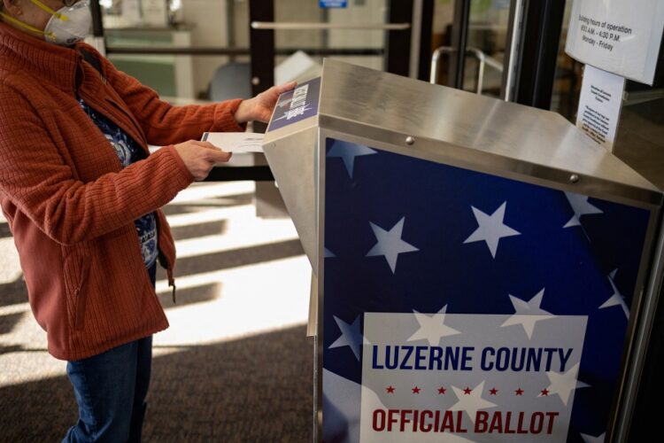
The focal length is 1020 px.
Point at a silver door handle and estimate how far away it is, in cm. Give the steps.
Location: (329, 25)
Endpoints: (251, 25), (409, 27)
Apparent size = √((409 - 251)² + (27 - 25)²) = 158 px
Actual size ≈ 75.0 cm
Distance = focal length × actual size / apparent size = 1020 × 75.0 / 158 = 484.2 cm
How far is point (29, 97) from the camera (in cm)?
217.7
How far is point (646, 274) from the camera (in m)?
2.076
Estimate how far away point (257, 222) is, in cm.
532.2
